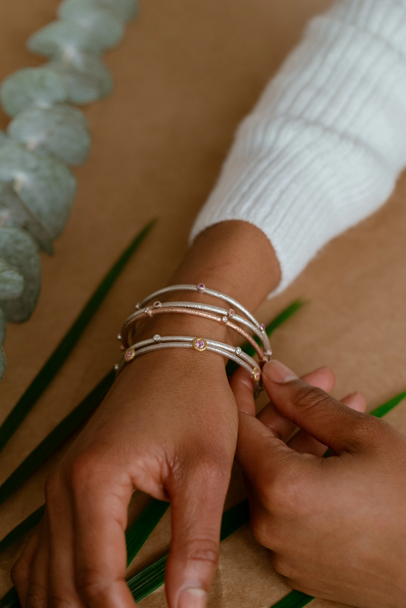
Measure the rose gold bangle near (195,314) for me, longest side.
1. 0.063 m
2. 0.030 m
-> 1.
What length does the silver bangle near (206,308) have?
1. 0.095 m
2. 0.062 m
3. 0.148 m
-> 2.
What would the stacked bangle near (198,342) measure tip to tip?
1. 0.112 m
2. 0.023 m
3. 0.038 m
4. 0.065 m
-> 4.
What distance is the stacked bangle near (198,342) from the camera at?
1. 0.170 m
2. 0.557 m
3. 0.308 m
-> 3.
What's the camera's distance to the silver bangle near (206,308)?
1. 0.989 m
2. 0.319 m
3. 0.562 m
-> 2.
